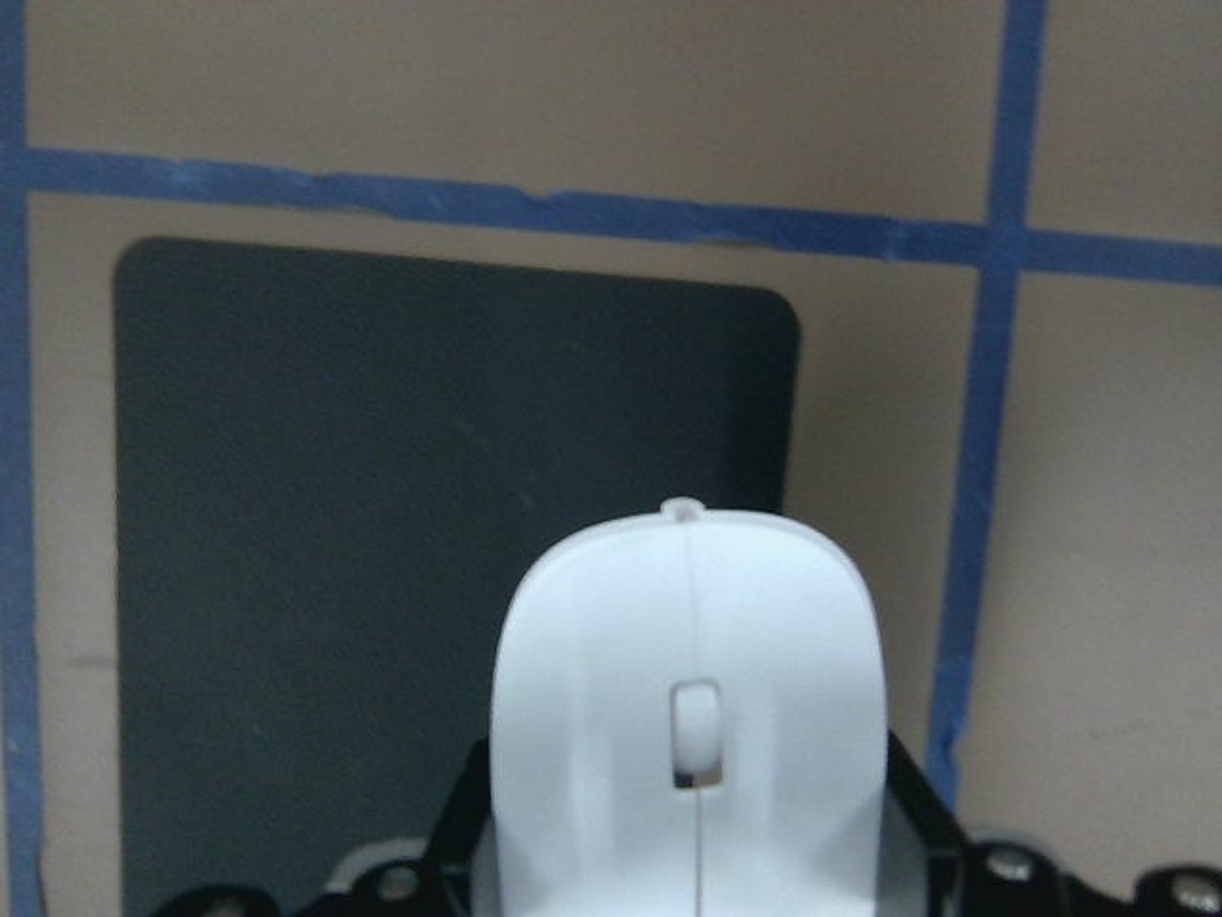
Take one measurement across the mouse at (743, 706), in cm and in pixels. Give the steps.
Physical size: about 5.6 cm
Edges: (493, 706), (884, 706)
Size in pixels = 884 - 493 = 391 px
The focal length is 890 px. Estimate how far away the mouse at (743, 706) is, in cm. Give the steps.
Depth = focal length * physical size / size in pixels = 890 * 5.6 / 391 = 12.7 cm
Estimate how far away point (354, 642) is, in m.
0.219
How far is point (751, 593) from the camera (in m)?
0.123
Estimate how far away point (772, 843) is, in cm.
12.8
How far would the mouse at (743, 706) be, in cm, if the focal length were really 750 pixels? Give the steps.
Depth = focal length * physical size / size in pixels = 750 * 5.6 / 391 = 10.7 cm
